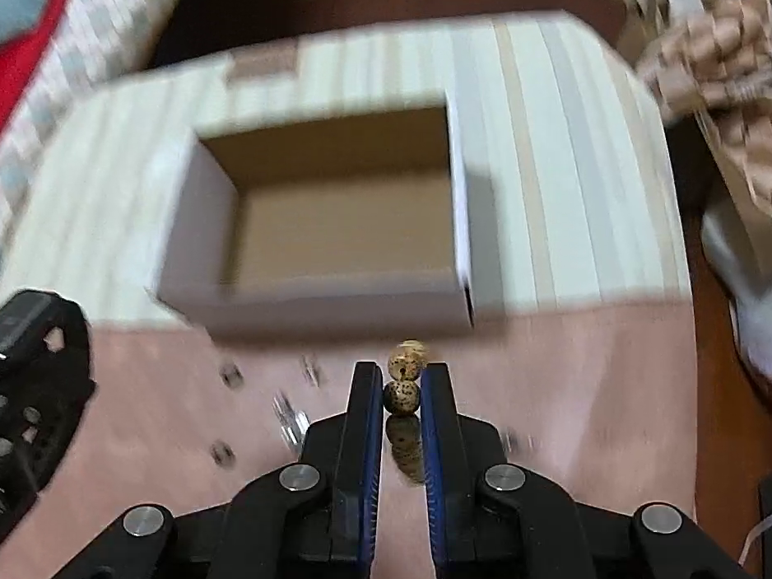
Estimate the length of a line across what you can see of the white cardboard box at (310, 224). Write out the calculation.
Real span ≈ 14.1 cm
Edge pixels: (308, 120), (314, 337)
Span in the image = √((314 − 308)² + (337 − 120)²) = 217 px
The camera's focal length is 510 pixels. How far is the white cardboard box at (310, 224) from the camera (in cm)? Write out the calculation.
Distance from the camera = focal length × real span / span in the image = 510 × 14.1 / 217 = 33.1 cm
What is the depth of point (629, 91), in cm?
35.1
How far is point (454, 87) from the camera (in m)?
0.389
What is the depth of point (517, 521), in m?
0.070
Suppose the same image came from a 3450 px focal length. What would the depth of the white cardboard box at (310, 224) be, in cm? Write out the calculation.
Distance from the camera = focal length × real span / span in the image = 3450 × 14.1 / 217 = 224.2 cm
